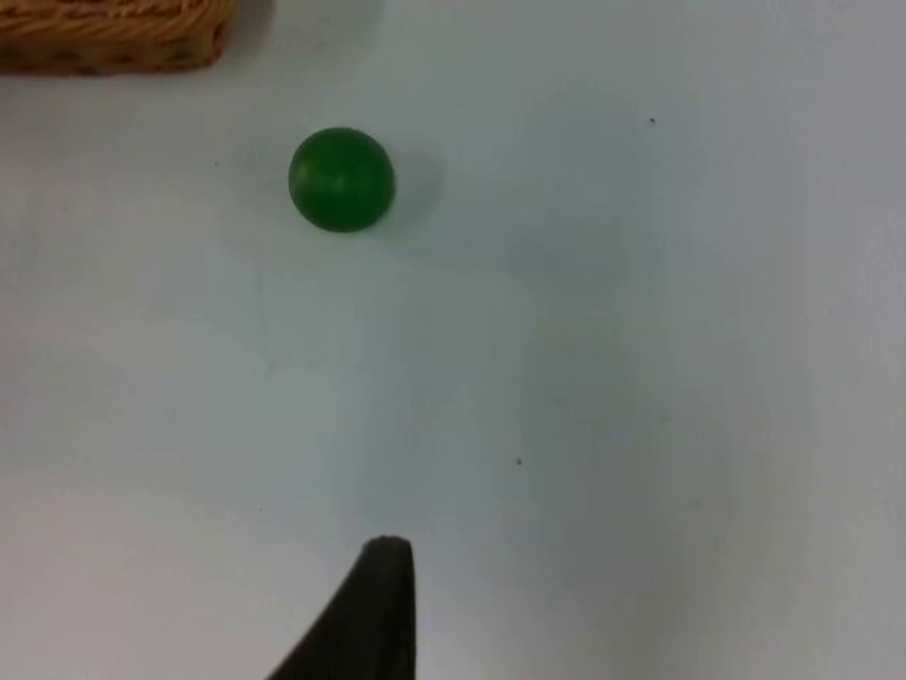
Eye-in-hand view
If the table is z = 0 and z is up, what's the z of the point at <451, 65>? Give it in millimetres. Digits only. 0
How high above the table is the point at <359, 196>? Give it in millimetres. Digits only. 31
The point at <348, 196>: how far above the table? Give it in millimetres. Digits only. 32
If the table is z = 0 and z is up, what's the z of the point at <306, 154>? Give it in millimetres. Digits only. 36
